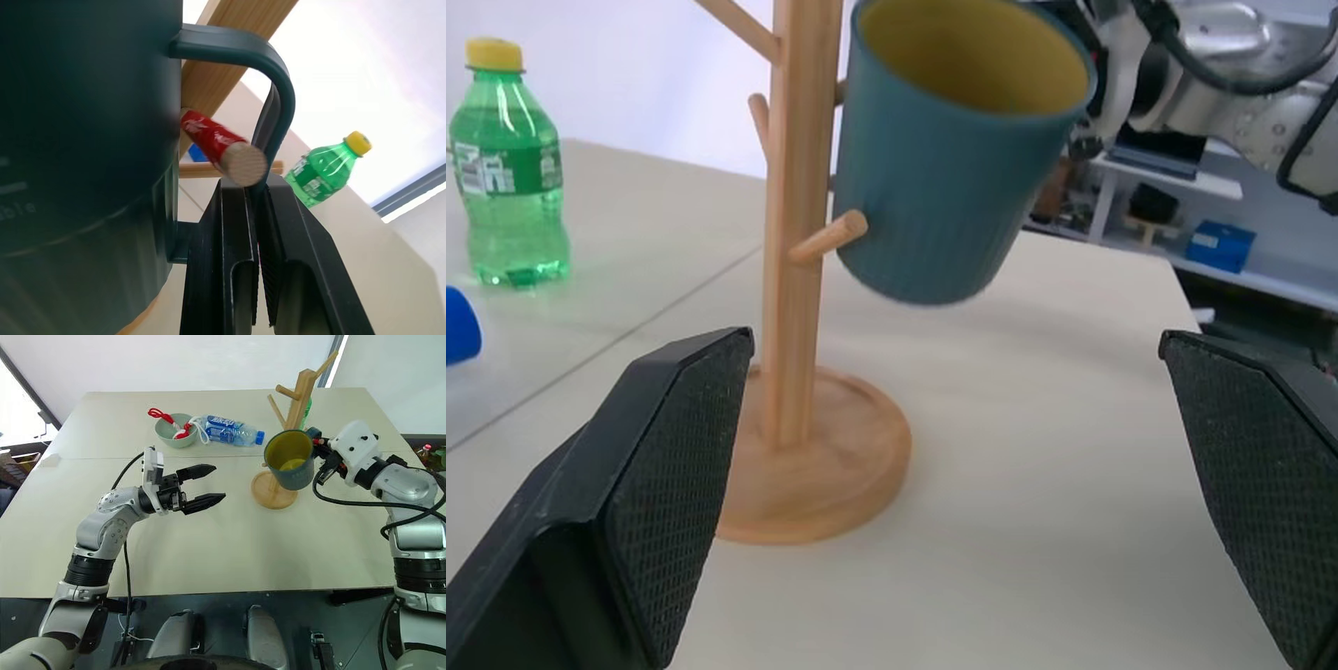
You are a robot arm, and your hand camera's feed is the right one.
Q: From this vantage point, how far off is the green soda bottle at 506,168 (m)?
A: 0.396
